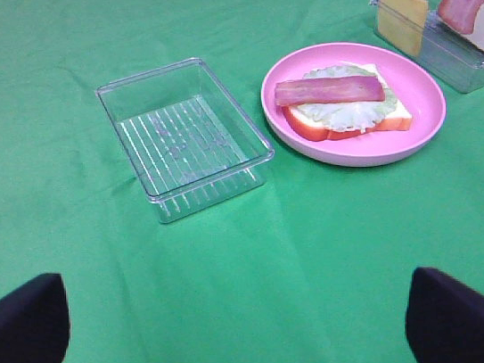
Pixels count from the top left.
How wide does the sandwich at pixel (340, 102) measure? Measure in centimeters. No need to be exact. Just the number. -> 13
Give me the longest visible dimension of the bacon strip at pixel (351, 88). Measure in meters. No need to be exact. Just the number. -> 0.12
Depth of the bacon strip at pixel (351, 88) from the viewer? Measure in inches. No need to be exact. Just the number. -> 20
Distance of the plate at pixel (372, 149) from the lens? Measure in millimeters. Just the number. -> 493
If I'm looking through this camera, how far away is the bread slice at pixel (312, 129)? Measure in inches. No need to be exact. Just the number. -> 20
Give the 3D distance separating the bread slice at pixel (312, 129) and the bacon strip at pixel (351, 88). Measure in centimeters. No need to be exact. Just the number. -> 7
